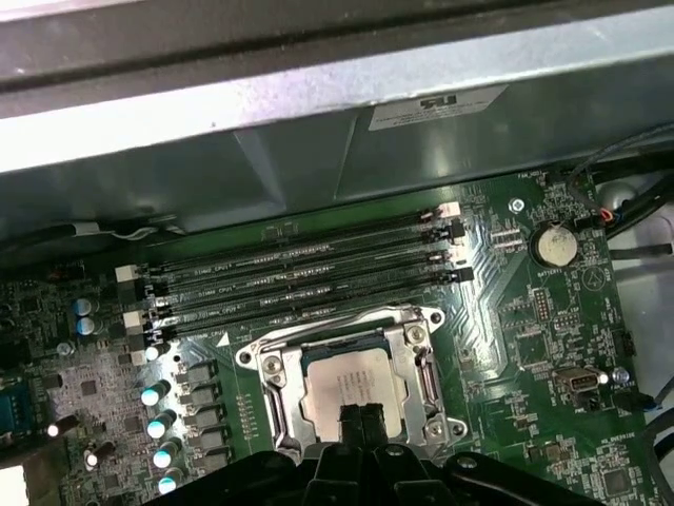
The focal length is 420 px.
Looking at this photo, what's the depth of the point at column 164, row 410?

about 20.0 centimeters

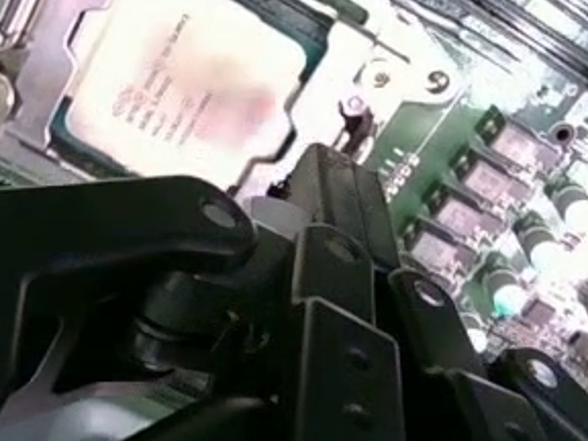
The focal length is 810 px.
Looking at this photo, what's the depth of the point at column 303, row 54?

about 17.0 centimeters

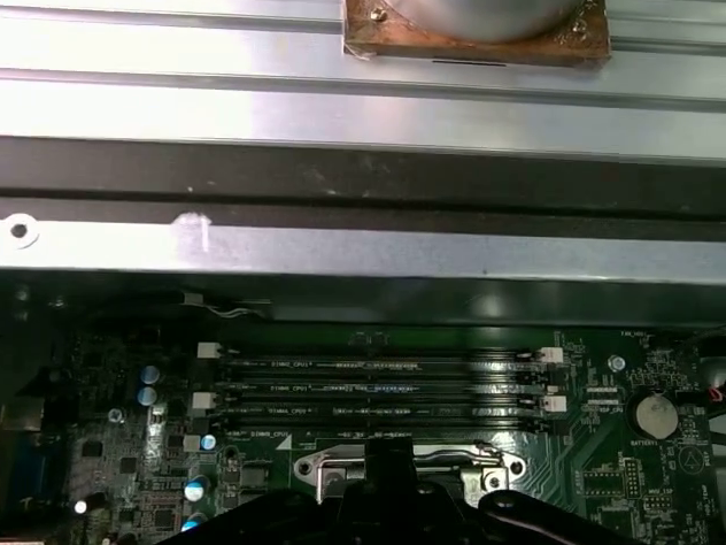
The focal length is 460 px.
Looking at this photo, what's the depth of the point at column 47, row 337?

about 16.5 centimeters

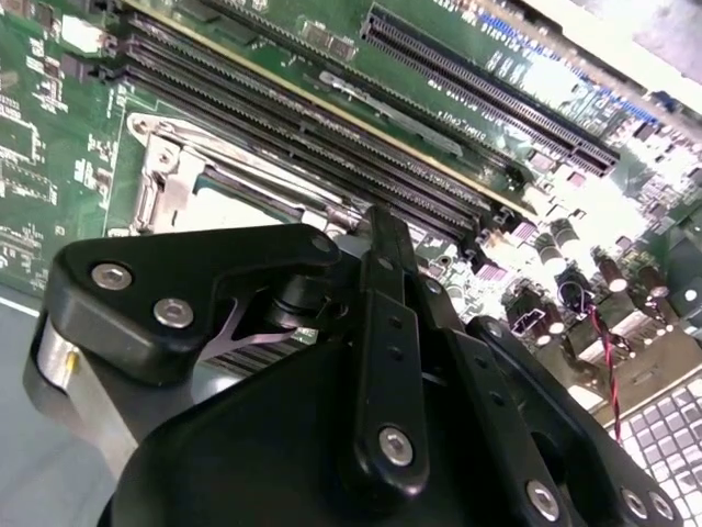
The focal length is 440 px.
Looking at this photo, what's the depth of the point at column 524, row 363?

about 11.2 centimeters

